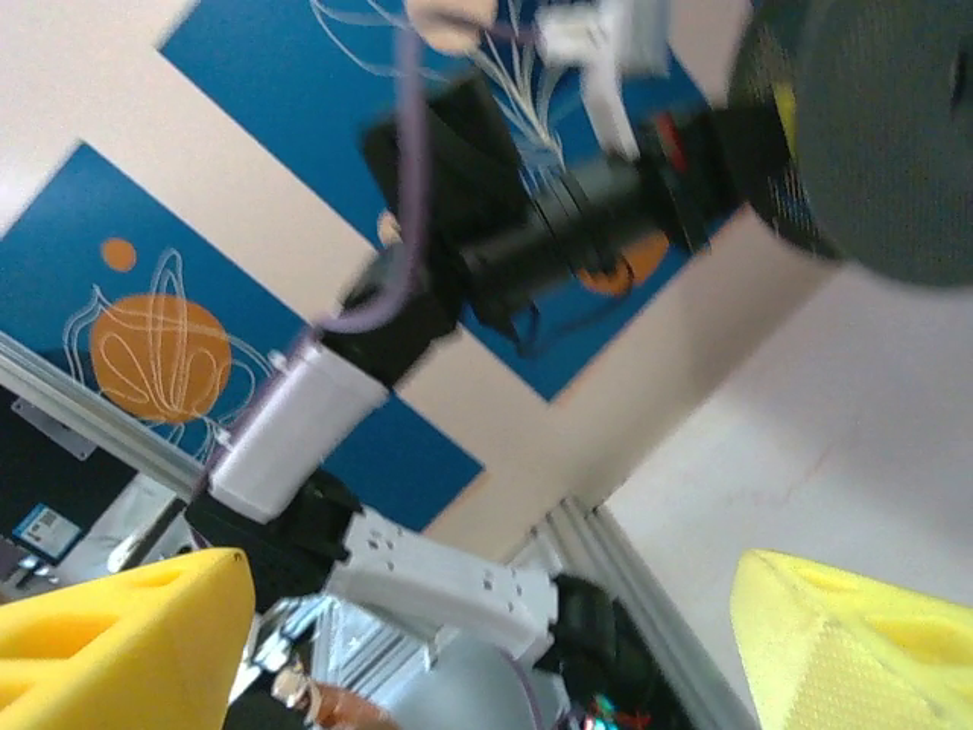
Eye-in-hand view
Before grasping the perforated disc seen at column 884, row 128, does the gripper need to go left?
no
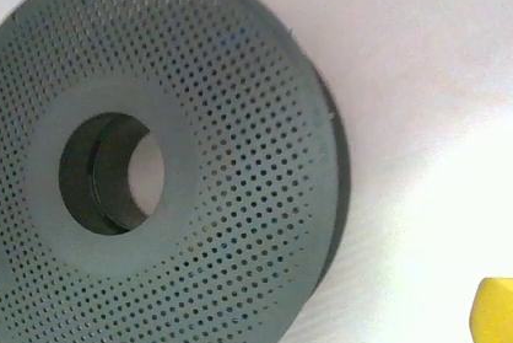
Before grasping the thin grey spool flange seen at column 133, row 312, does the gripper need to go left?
yes
